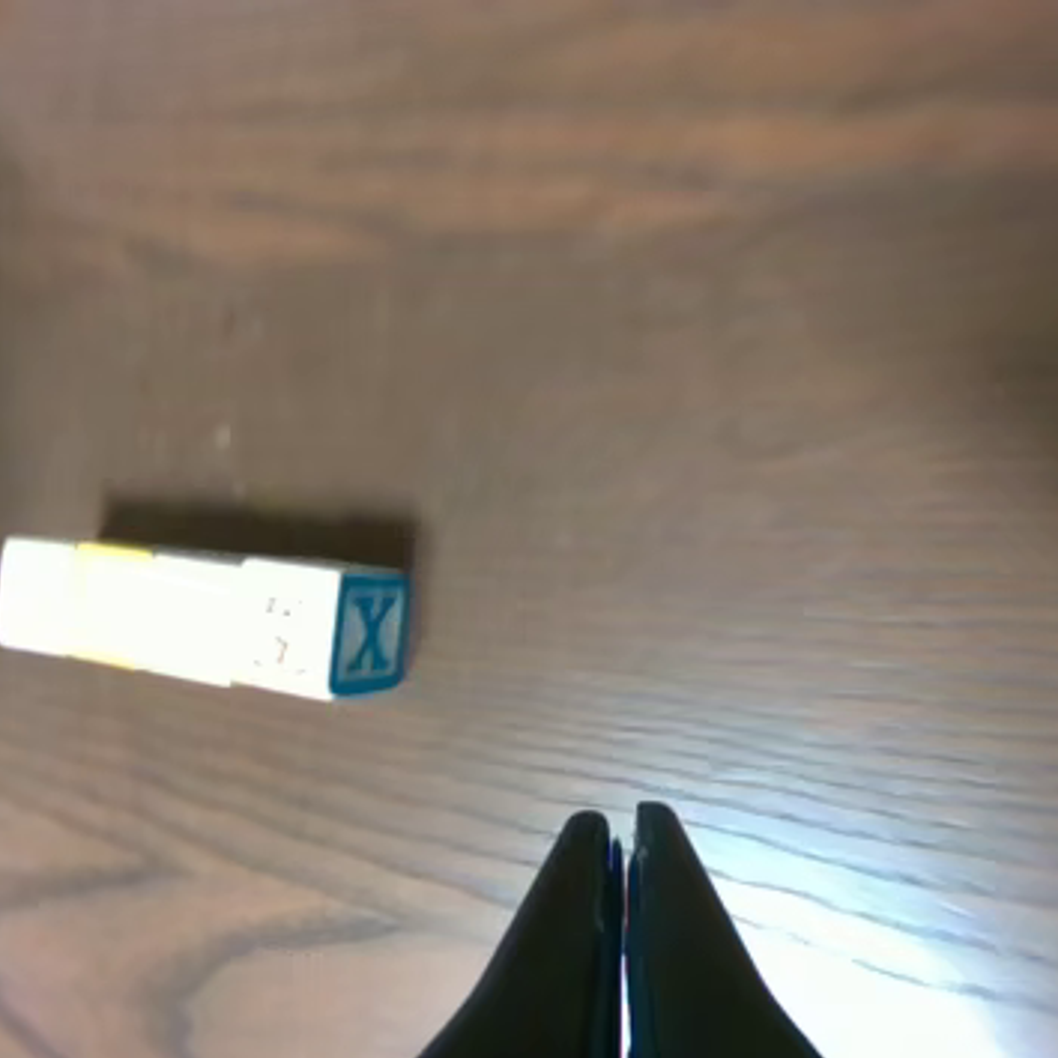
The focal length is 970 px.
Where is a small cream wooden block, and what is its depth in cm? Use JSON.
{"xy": [285, 626], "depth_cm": 23.4}
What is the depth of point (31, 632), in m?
0.270
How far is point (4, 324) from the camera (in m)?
0.329
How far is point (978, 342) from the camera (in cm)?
20.2
